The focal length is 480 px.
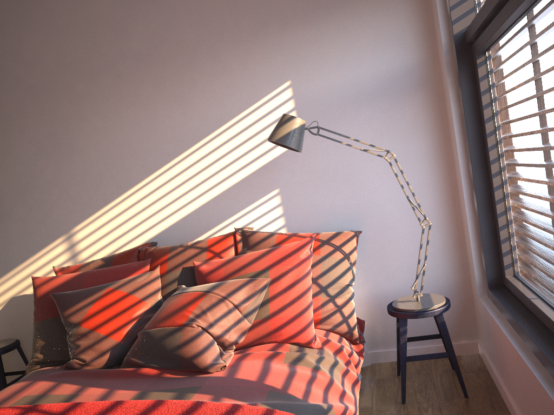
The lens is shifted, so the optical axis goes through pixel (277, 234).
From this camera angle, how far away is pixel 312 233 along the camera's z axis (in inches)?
114

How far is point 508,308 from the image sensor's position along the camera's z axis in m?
2.30

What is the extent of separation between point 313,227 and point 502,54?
1.43 metres

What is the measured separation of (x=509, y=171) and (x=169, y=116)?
2.07 meters

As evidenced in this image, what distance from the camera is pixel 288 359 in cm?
217

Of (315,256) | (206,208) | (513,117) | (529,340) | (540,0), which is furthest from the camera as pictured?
(206,208)

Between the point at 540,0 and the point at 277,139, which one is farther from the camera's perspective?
the point at 277,139

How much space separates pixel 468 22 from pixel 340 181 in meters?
1.10

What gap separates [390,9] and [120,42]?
68.1 inches

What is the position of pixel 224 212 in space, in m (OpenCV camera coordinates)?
(-0.35, -0.14, 3.18)

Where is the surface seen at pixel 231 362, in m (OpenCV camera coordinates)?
(-0.21, 0.58, 2.16)

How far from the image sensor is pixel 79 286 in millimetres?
2837

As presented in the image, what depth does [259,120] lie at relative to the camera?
304 cm

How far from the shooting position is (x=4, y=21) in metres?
3.29

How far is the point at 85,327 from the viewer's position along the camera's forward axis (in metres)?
2.52

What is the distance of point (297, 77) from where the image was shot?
295 centimetres

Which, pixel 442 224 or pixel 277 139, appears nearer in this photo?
pixel 277 139

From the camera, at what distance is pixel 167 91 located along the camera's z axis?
3132mm

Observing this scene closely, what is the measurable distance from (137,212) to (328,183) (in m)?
1.33

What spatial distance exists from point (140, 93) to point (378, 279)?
1.97 meters

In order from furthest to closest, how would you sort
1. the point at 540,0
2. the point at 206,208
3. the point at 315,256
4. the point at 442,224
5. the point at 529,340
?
the point at 206,208, the point at 442,224, the point at 315,256, the point at 529,340, the point at 540,0

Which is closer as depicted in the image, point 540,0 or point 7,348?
point 540,0

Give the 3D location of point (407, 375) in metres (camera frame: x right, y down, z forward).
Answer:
(0.78, 0.84, 2.85)
